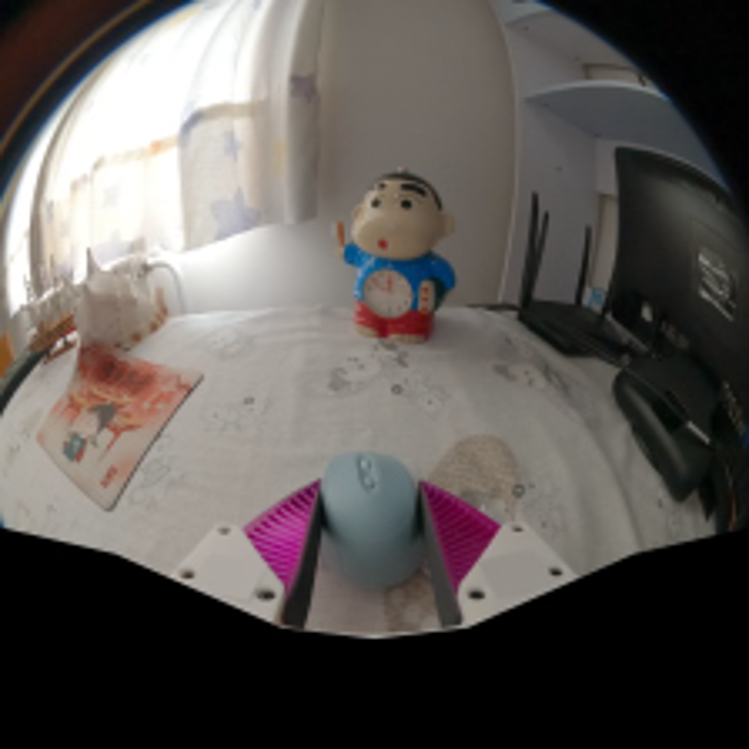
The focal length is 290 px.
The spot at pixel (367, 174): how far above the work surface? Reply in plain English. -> It's 9.1 in up.
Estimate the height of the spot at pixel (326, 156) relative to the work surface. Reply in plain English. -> It's 10.8 in up.
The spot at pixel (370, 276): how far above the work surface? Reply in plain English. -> Its height is 3.2 in.
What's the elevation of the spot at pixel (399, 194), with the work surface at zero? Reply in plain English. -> Its height is 7.3 in.
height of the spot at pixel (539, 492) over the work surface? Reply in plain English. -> It's 0.0 in up.
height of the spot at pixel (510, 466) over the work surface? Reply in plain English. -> Its height is 0.0 in.
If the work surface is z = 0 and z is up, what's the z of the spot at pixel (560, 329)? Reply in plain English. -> It's 1.0 in up.
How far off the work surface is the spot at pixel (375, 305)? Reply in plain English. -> It's 1.7 in up.
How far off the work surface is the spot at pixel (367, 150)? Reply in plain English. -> Its height is 11.4 in.
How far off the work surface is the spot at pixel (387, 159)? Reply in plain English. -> It's 10.6 in up.
